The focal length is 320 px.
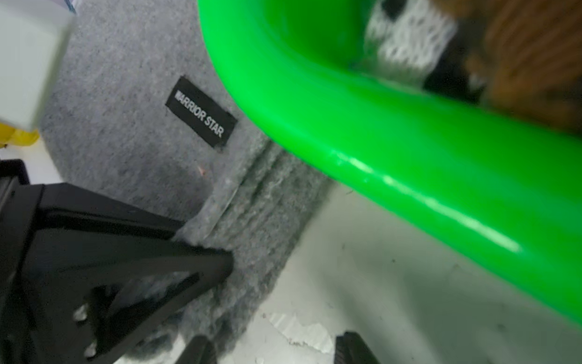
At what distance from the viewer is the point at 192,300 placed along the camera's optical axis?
0.149 m

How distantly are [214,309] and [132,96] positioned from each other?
0.474 feet

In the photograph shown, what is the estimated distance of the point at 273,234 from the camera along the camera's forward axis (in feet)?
0.496

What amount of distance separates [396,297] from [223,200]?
0.081 meters

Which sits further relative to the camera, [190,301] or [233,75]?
[190,301]

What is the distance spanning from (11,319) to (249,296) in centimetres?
9.3

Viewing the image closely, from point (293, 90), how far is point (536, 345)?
0.364 ft

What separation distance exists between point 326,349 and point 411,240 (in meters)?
0.056

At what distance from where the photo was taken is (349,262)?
0.141m

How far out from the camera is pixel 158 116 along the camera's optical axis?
0.629ft

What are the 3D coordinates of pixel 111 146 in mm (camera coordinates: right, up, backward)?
(-125, 23, -210)

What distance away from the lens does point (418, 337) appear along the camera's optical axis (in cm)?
12.2

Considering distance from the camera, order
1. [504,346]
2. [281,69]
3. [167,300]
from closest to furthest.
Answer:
[281,69], [504,346], [167,300]

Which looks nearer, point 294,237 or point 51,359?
point 51,359

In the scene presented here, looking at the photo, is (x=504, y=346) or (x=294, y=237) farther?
(x=294, y=237)

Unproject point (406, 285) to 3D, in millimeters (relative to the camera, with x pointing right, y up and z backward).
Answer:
(45, -38, -128)

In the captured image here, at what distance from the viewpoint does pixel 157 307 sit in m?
0.137

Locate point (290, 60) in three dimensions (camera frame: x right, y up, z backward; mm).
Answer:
(0, 22, -62)

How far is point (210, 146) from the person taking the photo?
0.168m

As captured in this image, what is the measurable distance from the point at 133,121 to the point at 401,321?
0.622 ft

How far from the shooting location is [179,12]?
0.675 ft

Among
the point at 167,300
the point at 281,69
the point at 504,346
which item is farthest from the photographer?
the point at 167,300

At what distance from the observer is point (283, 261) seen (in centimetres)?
15.4
